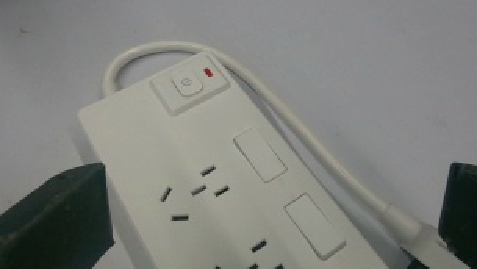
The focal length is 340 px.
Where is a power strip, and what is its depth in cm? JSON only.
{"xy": [261, 268], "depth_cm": 14.5}
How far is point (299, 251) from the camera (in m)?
0.148
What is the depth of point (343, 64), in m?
0.229
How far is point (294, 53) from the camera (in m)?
0.233
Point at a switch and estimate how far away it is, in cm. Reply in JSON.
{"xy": [326, 241], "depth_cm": 14.9}
